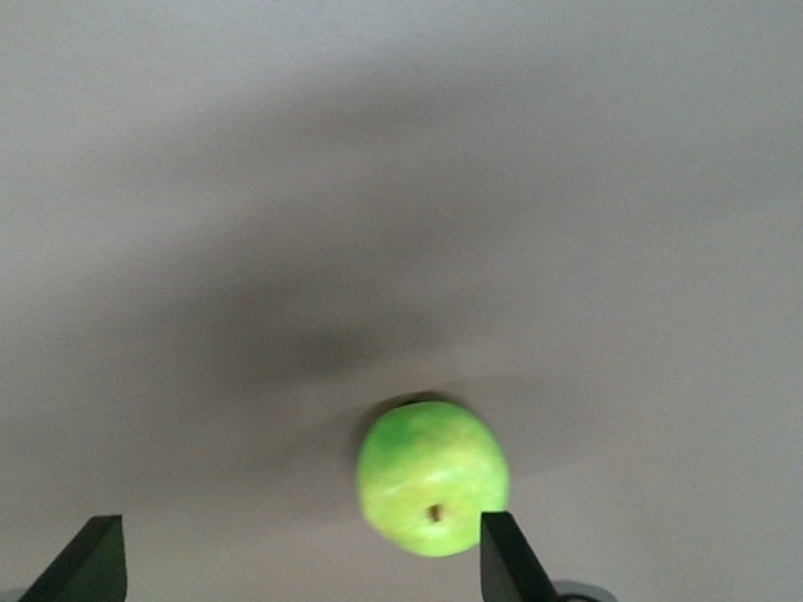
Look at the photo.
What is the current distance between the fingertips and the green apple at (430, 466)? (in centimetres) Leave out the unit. 16.0
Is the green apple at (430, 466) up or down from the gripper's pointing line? down
